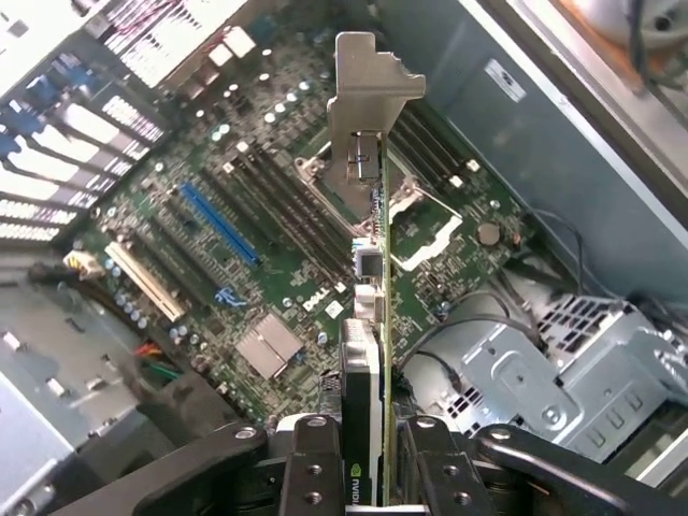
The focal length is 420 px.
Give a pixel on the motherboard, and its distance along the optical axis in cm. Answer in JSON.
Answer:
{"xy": [192, 160], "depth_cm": 37.5}

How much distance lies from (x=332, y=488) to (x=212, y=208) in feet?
1.073

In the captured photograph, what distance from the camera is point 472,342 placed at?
38.8 centimetres

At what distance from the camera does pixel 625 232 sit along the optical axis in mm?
282

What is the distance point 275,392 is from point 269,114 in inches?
9.63

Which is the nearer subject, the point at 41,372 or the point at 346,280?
the point at 41,372

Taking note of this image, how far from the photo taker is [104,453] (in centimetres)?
23.4

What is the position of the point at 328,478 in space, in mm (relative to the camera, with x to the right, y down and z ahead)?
(-3, 41, 80)

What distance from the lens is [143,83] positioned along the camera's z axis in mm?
323

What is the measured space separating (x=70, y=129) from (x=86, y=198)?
92mm

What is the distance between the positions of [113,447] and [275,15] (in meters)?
0.356

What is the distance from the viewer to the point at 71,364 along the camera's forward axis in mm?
280

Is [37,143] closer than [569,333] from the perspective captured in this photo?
Yes

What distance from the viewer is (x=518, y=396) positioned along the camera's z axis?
11.75 inches

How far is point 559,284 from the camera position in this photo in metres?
0.389

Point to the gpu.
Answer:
(378, 270)

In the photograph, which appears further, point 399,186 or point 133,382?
point 399,186

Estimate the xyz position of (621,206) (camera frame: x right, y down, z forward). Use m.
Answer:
(0.175, -0.035, 0.263)

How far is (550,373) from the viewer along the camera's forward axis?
0.299 meters
